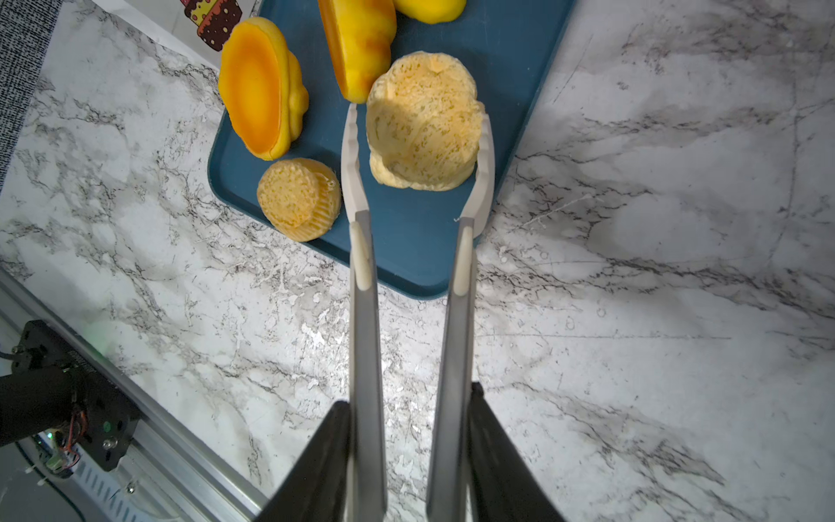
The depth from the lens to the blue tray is 24.5 centimetres.
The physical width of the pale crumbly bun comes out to 7.2 centimetres.
